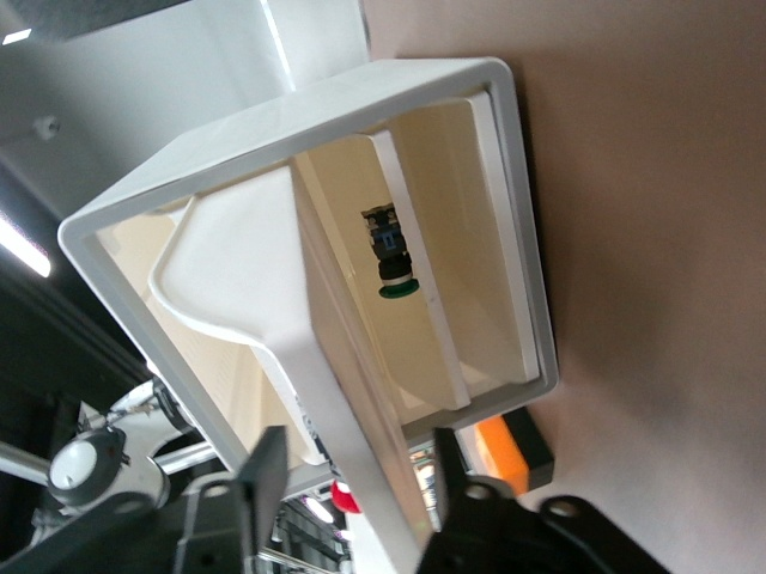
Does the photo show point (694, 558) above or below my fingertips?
below
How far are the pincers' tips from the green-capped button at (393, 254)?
25.3 cm
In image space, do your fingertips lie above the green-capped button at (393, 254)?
no
